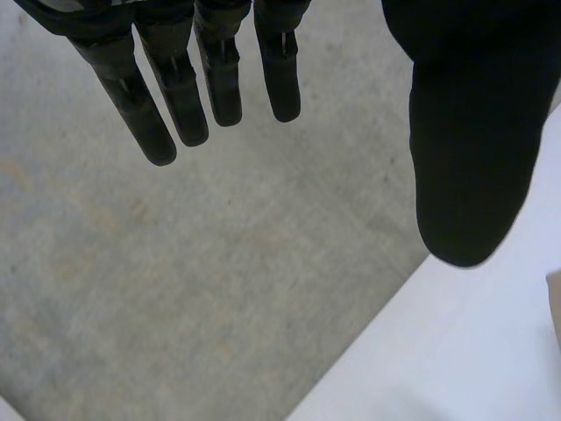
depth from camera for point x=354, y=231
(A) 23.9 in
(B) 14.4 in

(A) 23.9 in

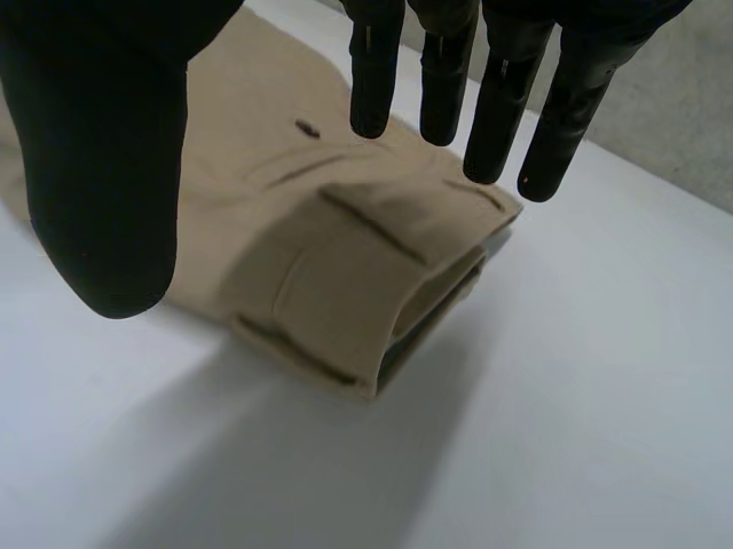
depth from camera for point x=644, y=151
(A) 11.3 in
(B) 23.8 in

(B) 23.8 in

